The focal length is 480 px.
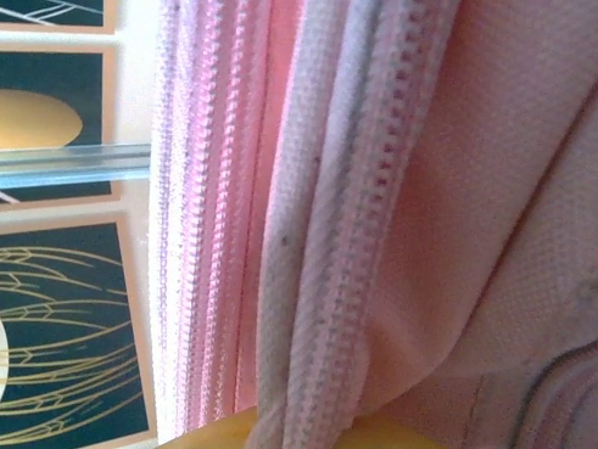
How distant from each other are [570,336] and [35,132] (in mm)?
683

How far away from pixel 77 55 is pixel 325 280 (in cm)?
53.6

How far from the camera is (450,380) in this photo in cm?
9.7

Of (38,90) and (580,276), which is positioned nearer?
(580,276)

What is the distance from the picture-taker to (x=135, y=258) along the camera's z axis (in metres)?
0.70

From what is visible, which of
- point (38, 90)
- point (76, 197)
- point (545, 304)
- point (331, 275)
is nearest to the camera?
point (331, 275)

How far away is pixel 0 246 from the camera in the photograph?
0.64 metres

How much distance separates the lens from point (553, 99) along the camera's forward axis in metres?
0.07

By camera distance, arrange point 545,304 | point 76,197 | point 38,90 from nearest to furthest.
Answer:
point 545,304
point 38,90
point 76,197

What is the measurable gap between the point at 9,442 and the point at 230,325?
663mm

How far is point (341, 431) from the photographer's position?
0.231 ft

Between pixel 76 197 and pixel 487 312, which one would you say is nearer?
pixel 487 312

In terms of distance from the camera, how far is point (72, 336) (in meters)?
0.64

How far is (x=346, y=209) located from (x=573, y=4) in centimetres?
3.9

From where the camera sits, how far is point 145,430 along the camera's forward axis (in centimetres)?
63.5

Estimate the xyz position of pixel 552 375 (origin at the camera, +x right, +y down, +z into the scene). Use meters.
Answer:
(0.050, 0.030, 0.095)

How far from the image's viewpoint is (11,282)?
2.081ft

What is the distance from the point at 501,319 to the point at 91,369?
66.3 cm

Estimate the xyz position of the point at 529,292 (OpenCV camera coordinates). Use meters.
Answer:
(0.040, 0.012, 0.084)

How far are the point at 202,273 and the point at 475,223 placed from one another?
45mm

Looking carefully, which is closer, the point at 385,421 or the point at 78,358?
the point at 385,421

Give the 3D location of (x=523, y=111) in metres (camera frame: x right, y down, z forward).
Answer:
(0.031, -0.016, 0.070)

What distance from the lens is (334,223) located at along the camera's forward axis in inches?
2.50
